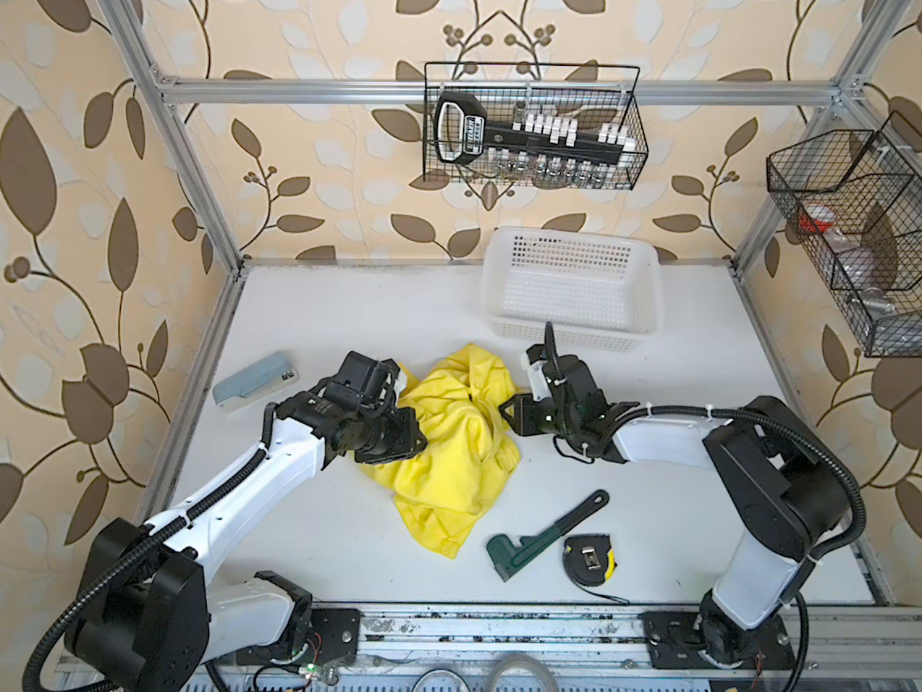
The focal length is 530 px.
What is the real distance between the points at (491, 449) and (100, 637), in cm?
53.2
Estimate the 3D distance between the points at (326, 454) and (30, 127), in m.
0.580
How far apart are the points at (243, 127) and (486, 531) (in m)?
0.850
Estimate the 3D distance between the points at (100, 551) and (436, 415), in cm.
49.0
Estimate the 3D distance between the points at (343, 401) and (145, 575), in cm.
26.2
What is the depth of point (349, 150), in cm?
103.8
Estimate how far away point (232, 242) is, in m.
1.222
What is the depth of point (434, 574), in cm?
83.0
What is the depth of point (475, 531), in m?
0.856
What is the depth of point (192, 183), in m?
1.071
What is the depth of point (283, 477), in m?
0.526
